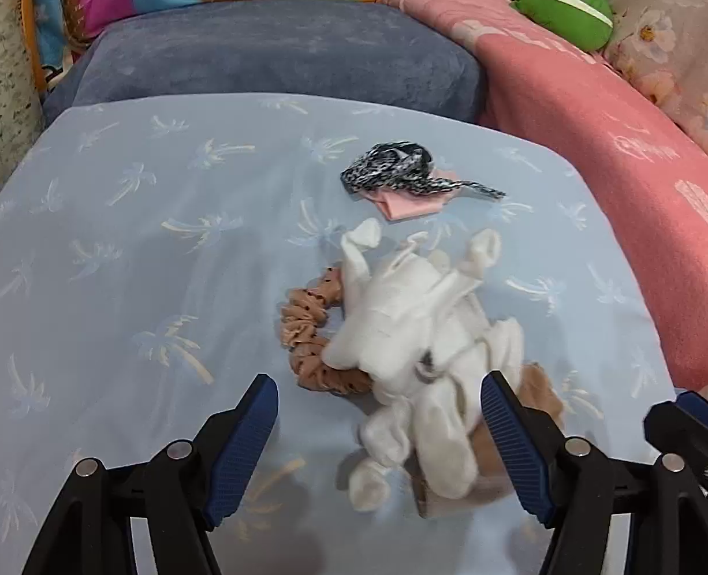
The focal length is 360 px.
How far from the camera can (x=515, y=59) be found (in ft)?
1.556

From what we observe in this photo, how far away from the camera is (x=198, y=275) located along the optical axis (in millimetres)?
205

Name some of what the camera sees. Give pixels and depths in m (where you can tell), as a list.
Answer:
- tan dotted scrunchie (303, 328): 0.186 m
- black-and-white cord (402, 173)
- green plush (563, 0)
- grey-blue cushion (269, 58): 0.414 m
- pink blanket (661, 208): 0.316 m
- folded pink cloth (413, 204): 0.254 m

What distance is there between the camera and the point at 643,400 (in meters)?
0.202

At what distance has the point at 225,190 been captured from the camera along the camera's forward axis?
0.805 ft

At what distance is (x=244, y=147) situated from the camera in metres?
0.275

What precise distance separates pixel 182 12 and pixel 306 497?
2.645ft

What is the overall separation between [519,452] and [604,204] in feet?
1.533

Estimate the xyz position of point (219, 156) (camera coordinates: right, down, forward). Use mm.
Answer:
(-112, -107, 265)

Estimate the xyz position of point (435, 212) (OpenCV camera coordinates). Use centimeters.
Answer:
(6.2, -5.8, 26.5)

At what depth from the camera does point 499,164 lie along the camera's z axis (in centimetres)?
32.2

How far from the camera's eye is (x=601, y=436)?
183mm

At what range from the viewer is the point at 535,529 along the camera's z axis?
0.147m

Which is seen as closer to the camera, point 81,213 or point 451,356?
point 451,356

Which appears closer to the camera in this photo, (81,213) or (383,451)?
(383,451)

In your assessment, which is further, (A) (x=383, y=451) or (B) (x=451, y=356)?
(B) (x=451, y=356)

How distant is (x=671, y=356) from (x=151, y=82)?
774 millimetres

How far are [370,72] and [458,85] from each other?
18.6 centimetres
